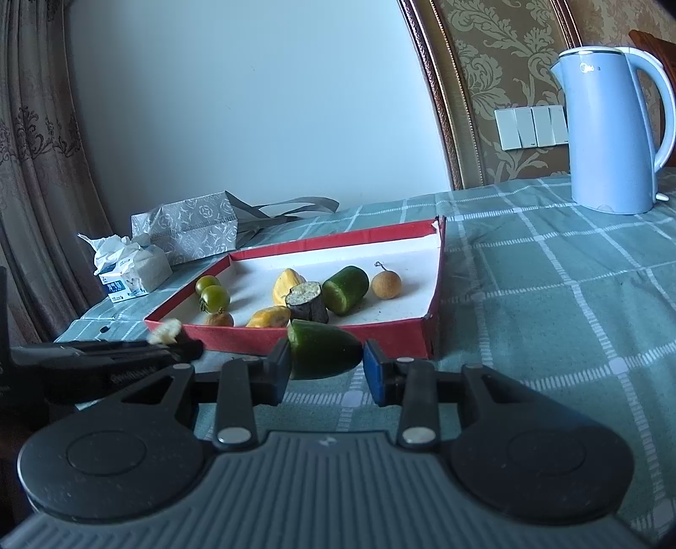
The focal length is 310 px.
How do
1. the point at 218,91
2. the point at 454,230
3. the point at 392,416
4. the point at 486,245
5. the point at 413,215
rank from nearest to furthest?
the point at 392,416 → the point at 486,245 → the point at 454,230 → the point at 413,215 → the point at 218,91

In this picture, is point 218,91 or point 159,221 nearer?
point 159,221

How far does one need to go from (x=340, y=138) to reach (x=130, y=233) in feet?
2.96

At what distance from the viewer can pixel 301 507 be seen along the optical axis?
0.04 meters

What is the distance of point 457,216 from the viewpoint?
1.390ft

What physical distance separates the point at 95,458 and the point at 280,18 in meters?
0.90

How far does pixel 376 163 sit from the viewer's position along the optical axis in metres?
0.73

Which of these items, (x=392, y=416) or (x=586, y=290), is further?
(x=586, y=290)

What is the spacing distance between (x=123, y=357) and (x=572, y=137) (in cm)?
56.2

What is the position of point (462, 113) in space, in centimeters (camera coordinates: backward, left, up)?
(-54.8, -27.8, 32.1)

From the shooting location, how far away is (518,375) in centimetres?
15.9

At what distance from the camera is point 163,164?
0.90 metres

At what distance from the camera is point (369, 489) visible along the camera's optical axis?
43 millimetres

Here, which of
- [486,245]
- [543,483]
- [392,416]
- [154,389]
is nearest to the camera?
[543,483]

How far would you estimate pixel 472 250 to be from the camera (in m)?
0.32

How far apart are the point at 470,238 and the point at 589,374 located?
9.37 inches

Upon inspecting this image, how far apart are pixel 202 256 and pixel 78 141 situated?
0.98 metres

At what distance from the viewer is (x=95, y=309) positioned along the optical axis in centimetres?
54.6

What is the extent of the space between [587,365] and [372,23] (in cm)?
77.0

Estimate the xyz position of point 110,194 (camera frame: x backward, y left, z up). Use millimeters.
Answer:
(-1018, 865, 303)

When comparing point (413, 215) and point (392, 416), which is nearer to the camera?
point (392, 416)

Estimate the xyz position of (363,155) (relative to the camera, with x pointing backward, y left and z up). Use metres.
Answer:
(-0.729, -0.087, 0.279)

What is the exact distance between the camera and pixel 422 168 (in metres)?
0.70
